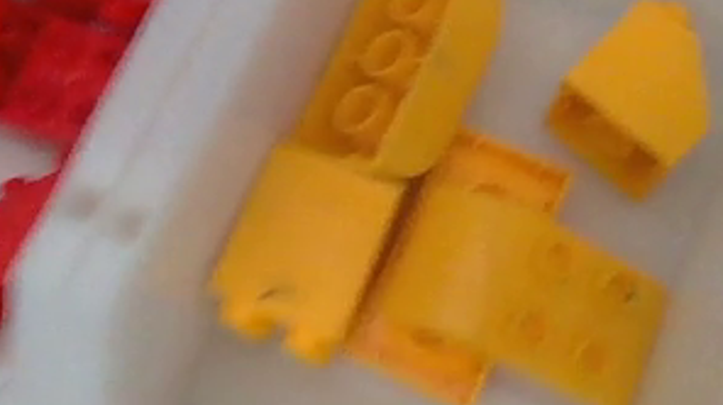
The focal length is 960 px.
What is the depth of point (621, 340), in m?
0.208
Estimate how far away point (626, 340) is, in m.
0.209
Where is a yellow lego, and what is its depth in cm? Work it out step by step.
Pixel: (631, 108)
Endpoints: (584, 158), (698, 40)
Size in pixels = √((698 − 584)² + (158 − 40)²) = 164 px
Actual size ≈ 3.8 cm
Depth = focal length × actual size ÷ size in pixels = 960 × 3.8 ÷ 164 = 22.2 cm
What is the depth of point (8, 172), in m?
0.263
